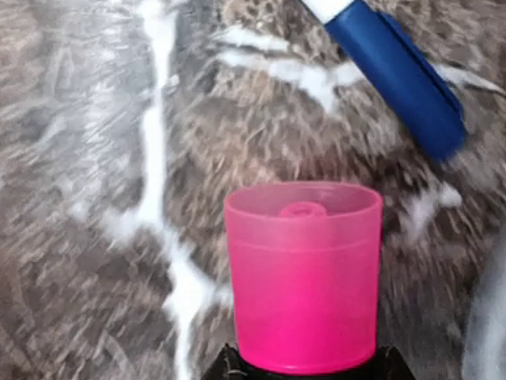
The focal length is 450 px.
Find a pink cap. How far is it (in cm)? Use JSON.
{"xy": [305, 240], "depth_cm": 7.1}
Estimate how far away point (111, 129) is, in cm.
10.4
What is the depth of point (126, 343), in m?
0.121
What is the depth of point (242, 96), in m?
0.105
